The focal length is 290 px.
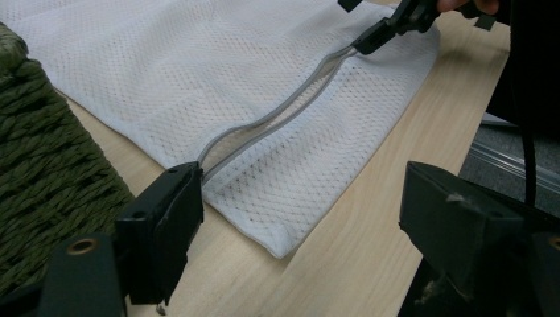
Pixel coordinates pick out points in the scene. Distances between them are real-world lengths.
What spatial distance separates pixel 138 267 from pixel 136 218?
11 millimetres

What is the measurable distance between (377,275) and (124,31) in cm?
34.9

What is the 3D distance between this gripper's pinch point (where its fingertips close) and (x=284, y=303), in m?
0.087

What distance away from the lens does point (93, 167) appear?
131mm

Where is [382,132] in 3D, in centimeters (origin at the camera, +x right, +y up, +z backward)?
(9.0, 2.3, -25.2)

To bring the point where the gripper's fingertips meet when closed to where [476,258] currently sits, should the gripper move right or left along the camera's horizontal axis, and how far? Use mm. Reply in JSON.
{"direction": "right", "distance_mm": 34}

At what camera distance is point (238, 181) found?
20.6cm

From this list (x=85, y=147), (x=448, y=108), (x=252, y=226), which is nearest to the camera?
(x=85, y=147)

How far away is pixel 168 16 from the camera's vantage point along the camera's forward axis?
33.9cm

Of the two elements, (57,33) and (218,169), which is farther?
(57,33)

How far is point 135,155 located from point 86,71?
0.409 ft

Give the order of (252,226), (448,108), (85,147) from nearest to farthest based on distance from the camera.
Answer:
1. (85,147)
2. (252,226)
3. (448,108)

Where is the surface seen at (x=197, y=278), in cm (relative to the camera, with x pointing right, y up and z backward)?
(-4.8, -6.9, -16.4)

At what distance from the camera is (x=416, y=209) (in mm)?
87

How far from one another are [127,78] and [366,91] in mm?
232

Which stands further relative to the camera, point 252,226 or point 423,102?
point 423,102

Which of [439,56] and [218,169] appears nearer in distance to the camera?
[218,169]

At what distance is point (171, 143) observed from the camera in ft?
0.744

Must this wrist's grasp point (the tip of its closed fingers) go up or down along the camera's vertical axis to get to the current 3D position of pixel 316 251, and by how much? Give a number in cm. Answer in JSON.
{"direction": "down", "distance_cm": 5.1}

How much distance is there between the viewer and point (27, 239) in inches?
4.88

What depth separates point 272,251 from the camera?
17.5 cm

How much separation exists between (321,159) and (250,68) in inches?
5.29

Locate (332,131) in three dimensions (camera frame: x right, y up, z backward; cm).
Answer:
(4.5, 2.4, -24.9)

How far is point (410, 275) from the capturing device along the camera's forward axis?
175 millimetres

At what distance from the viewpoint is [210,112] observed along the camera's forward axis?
251 mm

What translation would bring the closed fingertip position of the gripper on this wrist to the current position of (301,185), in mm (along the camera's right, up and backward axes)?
(6, -12, -97)

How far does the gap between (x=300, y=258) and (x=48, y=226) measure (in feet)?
0.427
